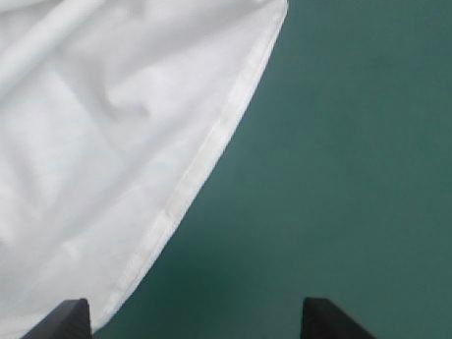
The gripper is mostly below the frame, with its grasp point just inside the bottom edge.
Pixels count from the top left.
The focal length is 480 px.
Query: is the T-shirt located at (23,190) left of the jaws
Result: yes
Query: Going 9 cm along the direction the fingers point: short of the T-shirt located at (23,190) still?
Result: yes
